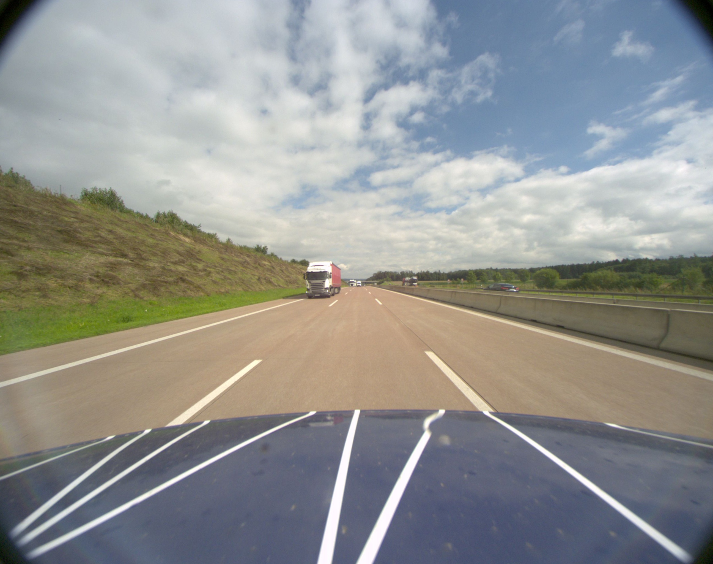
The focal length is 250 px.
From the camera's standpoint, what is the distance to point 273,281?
43747mm

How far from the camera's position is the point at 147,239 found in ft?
87.3

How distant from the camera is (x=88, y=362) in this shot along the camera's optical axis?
19.5 ft

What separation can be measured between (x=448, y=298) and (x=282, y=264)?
222 feet

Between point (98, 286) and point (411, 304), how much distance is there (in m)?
19.1

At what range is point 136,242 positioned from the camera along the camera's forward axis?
23.8 meters

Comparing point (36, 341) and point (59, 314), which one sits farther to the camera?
point (59, 314)

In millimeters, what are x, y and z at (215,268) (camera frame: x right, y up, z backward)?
(-17587, 1949, -30881)

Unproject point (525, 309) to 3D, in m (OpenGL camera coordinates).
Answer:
(6.24, -0.93, -9.30)

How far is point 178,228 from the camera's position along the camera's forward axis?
121 feet

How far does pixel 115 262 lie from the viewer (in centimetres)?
1793

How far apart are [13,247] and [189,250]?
741 inches

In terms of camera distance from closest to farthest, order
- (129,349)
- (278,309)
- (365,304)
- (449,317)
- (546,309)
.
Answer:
(129,349)
(546,309)
(449,317)
(278,309)
(365,304)

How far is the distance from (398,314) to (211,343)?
27.1ft

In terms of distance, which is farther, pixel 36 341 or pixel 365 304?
pixel 365 304

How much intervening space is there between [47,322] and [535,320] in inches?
758

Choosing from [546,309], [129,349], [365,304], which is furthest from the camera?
[365,304]

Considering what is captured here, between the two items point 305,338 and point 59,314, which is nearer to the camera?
point 305,338

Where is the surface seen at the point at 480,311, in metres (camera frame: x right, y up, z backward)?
(6.11, -1.32, -12.45)

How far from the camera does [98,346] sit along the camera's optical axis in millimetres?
7520

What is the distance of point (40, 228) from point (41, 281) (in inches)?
289

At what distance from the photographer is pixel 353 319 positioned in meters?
11.1

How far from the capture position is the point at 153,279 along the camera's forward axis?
755 inches
